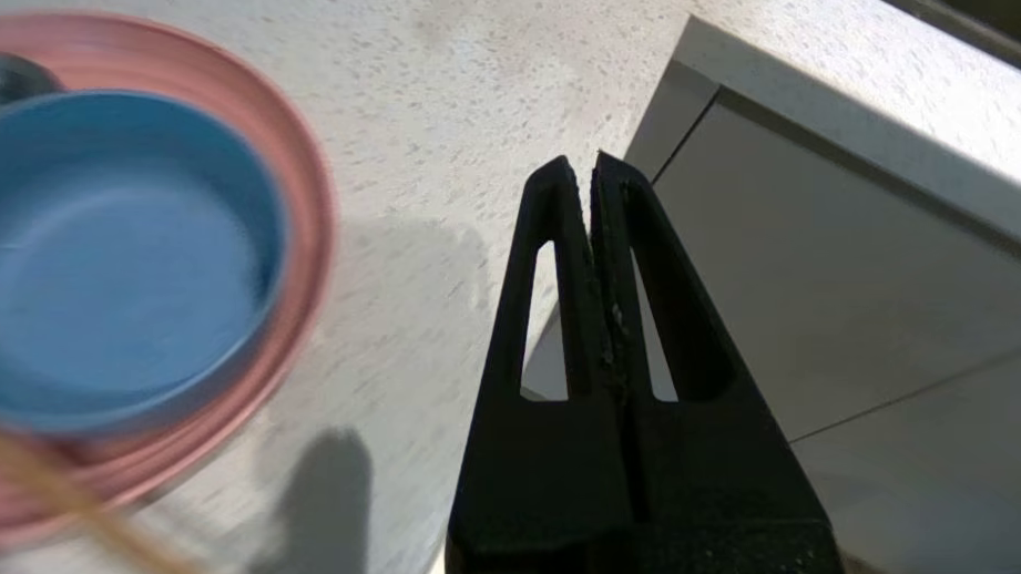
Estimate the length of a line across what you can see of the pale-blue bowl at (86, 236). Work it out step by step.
Actual size ≈ 11.4 cm
Edge pixels: (48, 435), (115, 91)
Apparent size = √((115 - 48)² + (435 - 91)²) = 350 px
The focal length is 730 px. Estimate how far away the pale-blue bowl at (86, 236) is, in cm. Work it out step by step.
Distance = focal length × actual size / apparent size = 730 × 11.4 / 350 = 23.8 cm
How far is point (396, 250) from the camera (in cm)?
31.3
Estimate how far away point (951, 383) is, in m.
0.660
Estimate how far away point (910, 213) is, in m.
0.523
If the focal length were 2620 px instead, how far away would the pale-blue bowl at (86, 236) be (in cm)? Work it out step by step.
Distance = focal length × actual size / apparent size = 2620 × 11.4 / 350 = 85.3 cm
